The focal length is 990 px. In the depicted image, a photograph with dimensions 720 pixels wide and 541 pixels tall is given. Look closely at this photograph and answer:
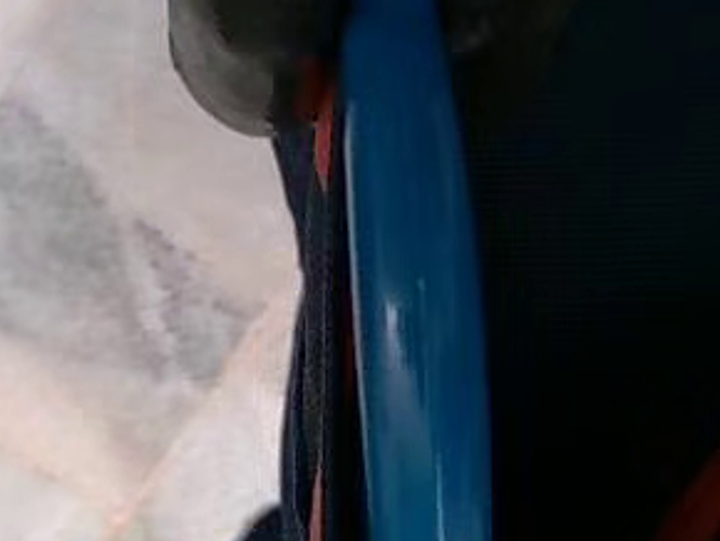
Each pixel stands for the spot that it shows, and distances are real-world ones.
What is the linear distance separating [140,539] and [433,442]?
0.748 m

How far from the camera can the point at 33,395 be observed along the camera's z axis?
740mm

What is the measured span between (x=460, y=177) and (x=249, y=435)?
699 mm

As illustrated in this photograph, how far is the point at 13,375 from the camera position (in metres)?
0.736

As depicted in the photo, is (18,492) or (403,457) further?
(18,492)

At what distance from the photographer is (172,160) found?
69.4cm

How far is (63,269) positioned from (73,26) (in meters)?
0.177

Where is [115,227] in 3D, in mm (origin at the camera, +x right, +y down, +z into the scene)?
(-177, -32, 707)

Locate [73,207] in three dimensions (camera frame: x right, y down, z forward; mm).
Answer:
(-207, -46, 704)

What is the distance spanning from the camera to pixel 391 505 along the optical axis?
0.066m

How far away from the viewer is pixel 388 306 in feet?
0.212

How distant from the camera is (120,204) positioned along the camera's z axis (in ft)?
2.305

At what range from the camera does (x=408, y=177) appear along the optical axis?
63 mm

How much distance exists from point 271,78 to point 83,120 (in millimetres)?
651

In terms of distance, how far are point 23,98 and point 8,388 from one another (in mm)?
219

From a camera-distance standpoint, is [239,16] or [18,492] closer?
[239,16]

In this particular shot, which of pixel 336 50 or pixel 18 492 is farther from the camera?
pixel 18 492

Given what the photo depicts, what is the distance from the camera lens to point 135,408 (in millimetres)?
740

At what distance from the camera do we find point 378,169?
0.063 metres

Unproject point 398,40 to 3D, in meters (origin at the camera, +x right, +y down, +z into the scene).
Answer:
(0.003, -0.015, 0.064)
